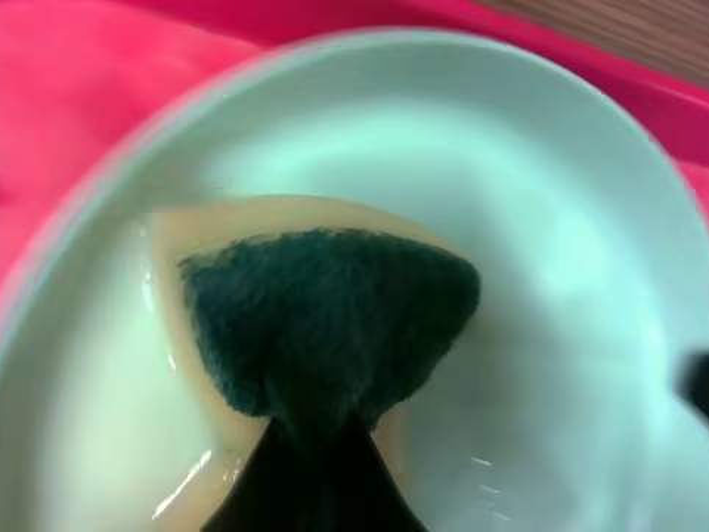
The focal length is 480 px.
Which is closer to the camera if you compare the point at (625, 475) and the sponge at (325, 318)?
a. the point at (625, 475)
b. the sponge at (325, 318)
b. the sponge at (325, 318)

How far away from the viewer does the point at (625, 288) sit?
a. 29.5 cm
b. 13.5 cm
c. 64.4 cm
b. 13.5 cm

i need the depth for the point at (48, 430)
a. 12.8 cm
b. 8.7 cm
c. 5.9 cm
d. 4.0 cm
b. 8.7 cm

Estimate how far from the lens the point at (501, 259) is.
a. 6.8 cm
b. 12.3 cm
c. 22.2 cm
b. 12.3 cm

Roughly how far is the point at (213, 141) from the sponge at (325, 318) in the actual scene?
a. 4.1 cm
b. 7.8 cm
a. 4.1 cm

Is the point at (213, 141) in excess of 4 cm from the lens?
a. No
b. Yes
b. Yes

